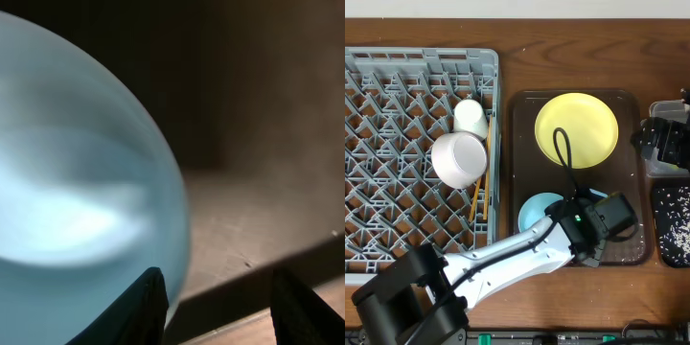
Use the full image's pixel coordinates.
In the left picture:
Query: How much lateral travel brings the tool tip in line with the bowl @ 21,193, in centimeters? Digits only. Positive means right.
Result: -8.1
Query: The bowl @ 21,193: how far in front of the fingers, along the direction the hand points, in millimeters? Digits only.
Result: 43
